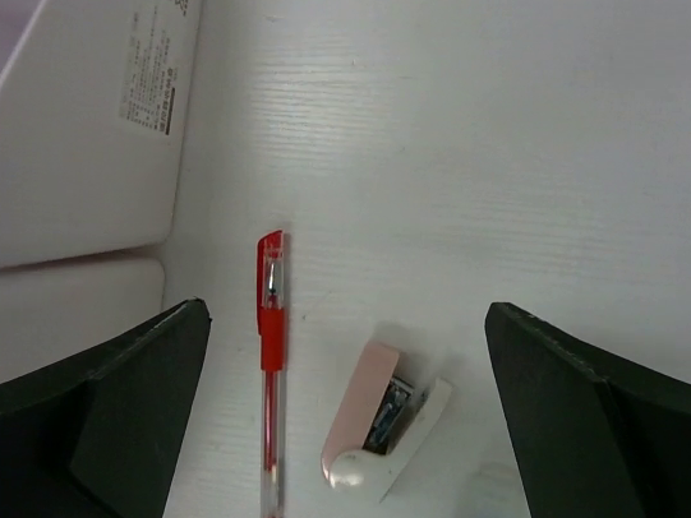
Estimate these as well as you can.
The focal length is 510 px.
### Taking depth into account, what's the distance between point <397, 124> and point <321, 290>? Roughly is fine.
8 centimeters

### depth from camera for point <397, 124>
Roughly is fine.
23 centimeters

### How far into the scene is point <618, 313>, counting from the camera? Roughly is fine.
22 centimeters

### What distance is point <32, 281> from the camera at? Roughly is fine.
16 centimeters

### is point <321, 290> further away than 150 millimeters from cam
Yep

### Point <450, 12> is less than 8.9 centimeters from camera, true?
Nope

